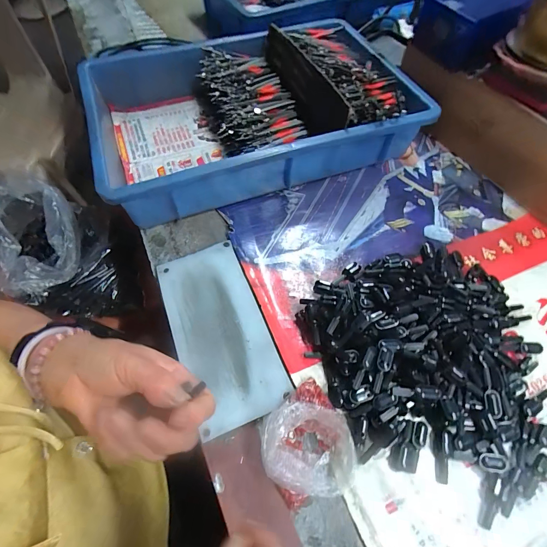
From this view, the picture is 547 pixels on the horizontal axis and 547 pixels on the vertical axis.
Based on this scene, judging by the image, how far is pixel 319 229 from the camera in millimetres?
406

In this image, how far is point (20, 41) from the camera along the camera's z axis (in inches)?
37.52

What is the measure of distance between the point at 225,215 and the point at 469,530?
0.392m

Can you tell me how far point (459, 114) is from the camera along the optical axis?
0.452m

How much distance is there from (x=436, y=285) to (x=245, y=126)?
1.023ft

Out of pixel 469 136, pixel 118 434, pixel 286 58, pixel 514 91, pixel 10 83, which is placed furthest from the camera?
pixel 10 83

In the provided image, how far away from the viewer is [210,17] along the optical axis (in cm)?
70.7

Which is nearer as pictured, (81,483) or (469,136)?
(81,483)

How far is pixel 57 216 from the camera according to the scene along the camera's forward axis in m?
0.454

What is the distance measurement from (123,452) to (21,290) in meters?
0.321

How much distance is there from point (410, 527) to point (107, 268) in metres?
0.524

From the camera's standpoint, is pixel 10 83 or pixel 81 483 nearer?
pixel 81 483

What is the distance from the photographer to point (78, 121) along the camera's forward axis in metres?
1.025

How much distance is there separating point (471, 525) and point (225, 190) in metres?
0.404

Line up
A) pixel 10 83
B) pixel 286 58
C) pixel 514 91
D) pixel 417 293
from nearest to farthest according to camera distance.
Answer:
pixel 417 293 → pixel 514 91 → pixel 286 58 → pixel 10 83

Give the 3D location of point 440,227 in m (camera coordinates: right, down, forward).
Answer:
(0.219, -0.060, 0.409)

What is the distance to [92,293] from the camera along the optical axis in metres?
0.527

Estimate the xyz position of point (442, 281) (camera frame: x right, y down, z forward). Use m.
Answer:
(0.186, 0.009, 0.344)

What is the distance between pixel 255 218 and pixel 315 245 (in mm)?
89

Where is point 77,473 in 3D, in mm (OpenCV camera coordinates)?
(-169, 172, 268)

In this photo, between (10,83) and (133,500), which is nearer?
(133,500)

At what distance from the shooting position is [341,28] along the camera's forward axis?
1.718ft

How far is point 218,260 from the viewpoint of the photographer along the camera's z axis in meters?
0.372
